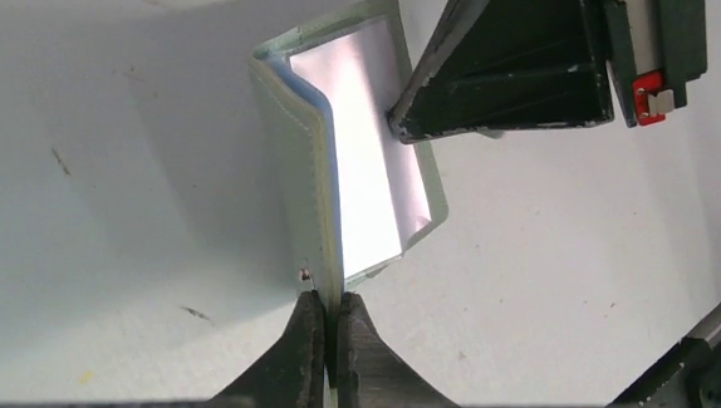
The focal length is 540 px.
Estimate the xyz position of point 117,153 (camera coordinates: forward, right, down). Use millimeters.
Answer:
(188, -86, -18)

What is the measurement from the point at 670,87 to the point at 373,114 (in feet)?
0.329

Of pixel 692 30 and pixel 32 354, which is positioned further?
pixel 32 354

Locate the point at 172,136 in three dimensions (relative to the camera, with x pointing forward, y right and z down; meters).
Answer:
(0.198, -0.069, -0.025)

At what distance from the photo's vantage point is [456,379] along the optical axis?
264mm

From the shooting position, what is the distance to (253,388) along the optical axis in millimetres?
80

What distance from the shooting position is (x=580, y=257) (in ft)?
1.023

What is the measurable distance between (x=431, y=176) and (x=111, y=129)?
0.434 feet

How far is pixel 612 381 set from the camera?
1.066 feet

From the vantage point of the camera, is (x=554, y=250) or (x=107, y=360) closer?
(x=107, y=360)

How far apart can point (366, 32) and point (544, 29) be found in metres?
0.066

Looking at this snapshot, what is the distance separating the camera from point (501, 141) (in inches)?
11.07

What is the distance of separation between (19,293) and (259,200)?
0.293 ft

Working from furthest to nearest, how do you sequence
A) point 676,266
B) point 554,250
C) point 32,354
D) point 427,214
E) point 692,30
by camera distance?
point 676,266
point 554,250
point 427,214
point 32,354
point 692,30

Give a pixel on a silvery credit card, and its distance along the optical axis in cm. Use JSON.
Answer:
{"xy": [372, 151], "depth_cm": 21.7}

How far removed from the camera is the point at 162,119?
19.6cm

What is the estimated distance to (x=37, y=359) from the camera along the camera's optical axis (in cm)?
17.2

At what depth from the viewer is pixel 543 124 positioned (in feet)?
0.639
